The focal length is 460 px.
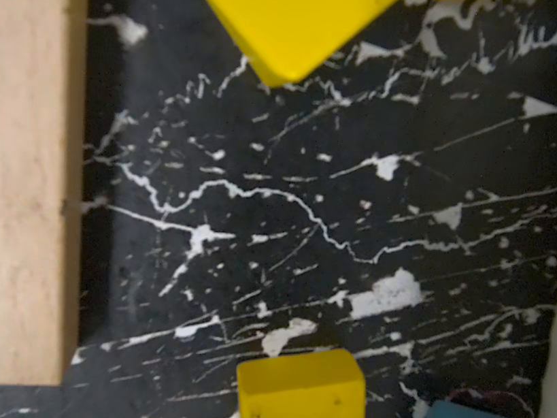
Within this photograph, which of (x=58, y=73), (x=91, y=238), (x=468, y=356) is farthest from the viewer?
(x=468, y=356)

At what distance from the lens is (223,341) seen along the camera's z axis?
112 mm

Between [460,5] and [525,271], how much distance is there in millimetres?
67

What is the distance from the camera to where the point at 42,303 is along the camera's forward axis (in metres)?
0.088

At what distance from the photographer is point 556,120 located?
0.114m

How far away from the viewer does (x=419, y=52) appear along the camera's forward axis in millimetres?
105

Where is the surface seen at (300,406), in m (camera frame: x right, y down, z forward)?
(0.005, 0.042, 0.103)

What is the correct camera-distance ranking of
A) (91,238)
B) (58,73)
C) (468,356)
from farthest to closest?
1. (468,356)
2. (91,238)
3. (58,73)

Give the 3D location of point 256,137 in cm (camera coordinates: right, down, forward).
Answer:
(-0.5, -1.4, 10.3)

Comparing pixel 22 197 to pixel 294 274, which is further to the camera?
pixel 294 274

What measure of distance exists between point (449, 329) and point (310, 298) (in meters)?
0.041

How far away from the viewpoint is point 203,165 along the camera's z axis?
0.103 m

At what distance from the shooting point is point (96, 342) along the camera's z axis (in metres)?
0.107

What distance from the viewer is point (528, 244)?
0.396ft

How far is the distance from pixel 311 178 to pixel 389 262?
0.029 metres

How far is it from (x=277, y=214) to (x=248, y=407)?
4.1cm

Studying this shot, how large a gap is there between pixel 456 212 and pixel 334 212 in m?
0.032

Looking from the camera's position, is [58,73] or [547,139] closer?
[58,73]

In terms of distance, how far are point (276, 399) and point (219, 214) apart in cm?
4.1

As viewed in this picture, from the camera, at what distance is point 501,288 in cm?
12.2

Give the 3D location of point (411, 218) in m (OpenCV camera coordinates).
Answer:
(0.033, 0.003, 0.113)

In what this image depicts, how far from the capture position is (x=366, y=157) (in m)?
0.108
